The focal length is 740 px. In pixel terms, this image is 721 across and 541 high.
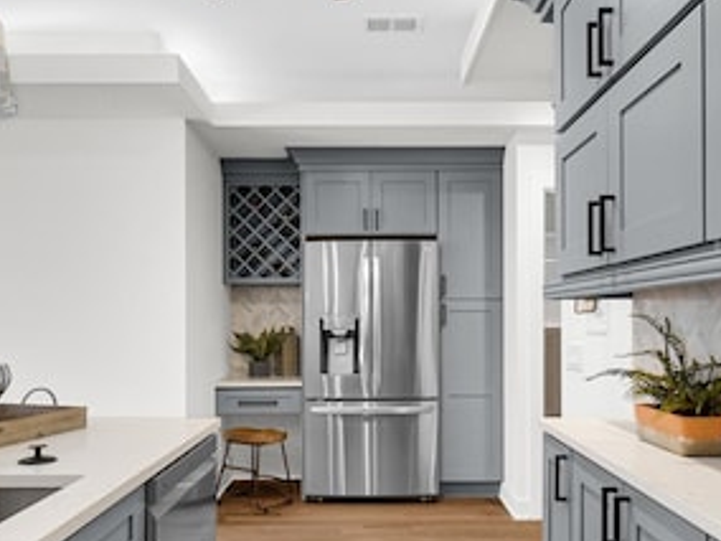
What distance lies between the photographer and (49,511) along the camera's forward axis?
4.40 feet

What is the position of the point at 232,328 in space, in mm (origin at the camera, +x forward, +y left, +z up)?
(5726, 981, -467)

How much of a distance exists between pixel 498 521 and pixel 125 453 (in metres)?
3.15

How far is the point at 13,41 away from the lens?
434 centimetres

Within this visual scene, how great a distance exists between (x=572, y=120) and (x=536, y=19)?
98 cm

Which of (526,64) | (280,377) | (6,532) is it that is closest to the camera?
(6,532)

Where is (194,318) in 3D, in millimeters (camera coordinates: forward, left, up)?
(4638, 1030, -314)

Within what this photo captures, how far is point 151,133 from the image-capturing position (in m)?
4.52

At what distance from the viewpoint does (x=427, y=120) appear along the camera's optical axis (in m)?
4.64

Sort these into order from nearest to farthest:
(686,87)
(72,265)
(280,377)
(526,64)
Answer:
1. (686,87)
2. (526,64)
3. (72,265)
4. (280,377)

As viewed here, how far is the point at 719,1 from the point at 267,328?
4636 millimetres

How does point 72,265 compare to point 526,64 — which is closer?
point 526,64

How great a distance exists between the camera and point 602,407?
405cm

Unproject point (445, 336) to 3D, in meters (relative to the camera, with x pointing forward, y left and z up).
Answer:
(5.14, -0.60, -0.47)

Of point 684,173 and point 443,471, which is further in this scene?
point 443,471

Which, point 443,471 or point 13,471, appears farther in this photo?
point 443,471

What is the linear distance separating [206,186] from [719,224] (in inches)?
161

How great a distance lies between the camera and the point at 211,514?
2.47 meters

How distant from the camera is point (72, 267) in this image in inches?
177

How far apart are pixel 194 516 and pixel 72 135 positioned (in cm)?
303

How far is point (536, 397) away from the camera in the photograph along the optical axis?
4631mm

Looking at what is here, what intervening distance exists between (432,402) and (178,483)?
313 centimetres

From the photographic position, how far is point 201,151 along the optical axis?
4.99 metres
